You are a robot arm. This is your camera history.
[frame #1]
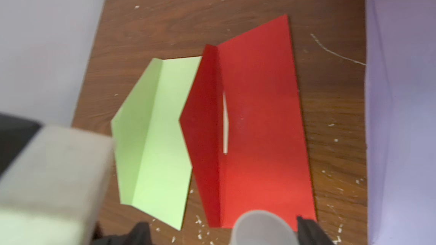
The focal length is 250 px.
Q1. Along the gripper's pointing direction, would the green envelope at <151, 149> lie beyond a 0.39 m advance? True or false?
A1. False

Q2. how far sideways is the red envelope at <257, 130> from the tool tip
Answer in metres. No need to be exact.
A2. Right by 0.05 m

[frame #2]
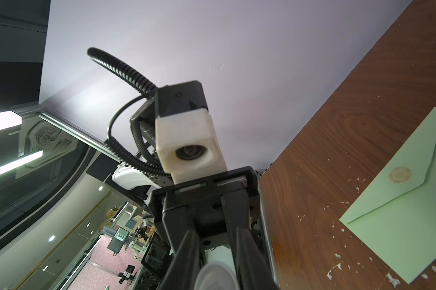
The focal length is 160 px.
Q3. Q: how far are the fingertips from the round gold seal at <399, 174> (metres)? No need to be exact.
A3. 0.38 m

